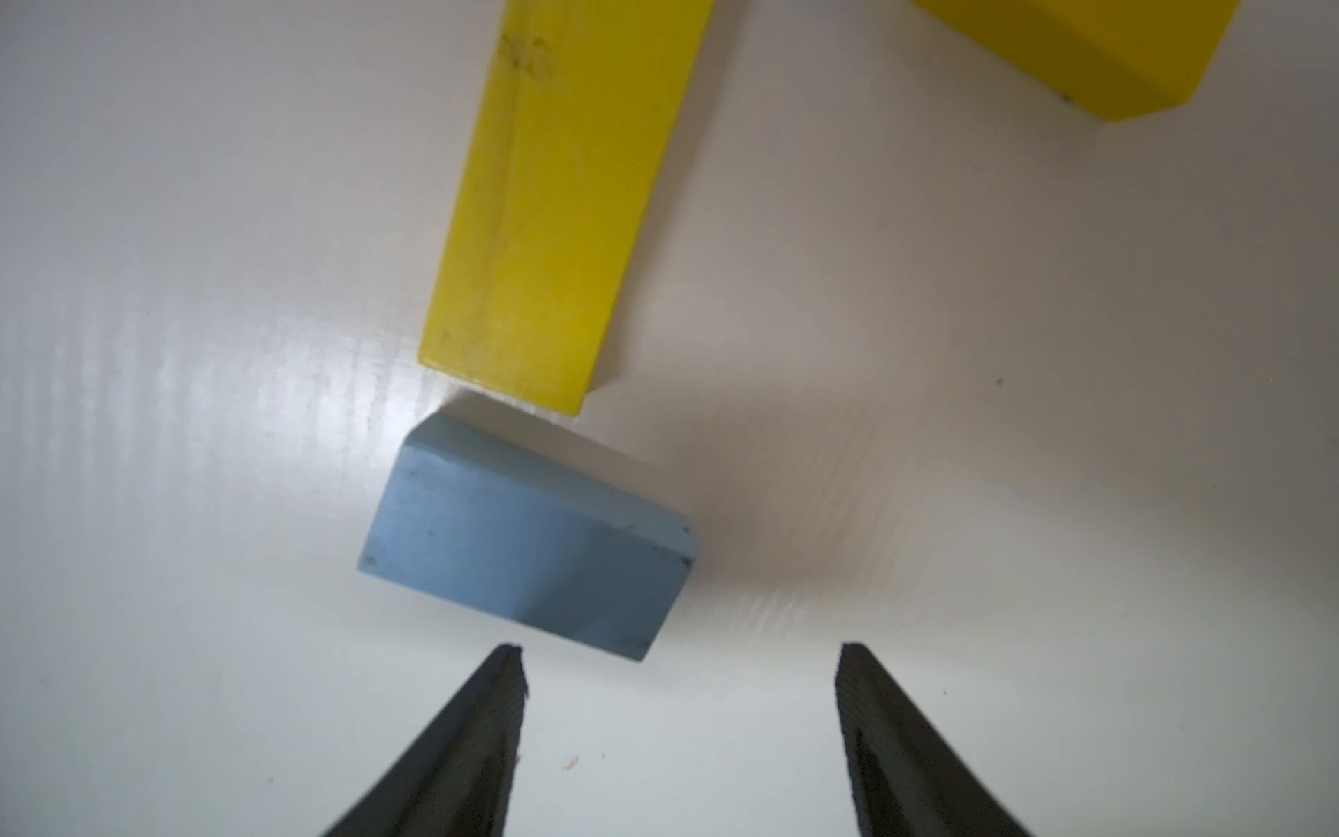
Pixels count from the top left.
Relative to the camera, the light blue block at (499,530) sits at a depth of 0.092 m.
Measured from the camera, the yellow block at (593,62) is 0.076 m away.
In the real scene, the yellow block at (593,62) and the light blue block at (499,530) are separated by 0.079 m, point to point.
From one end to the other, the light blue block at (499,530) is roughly 0.060 m.
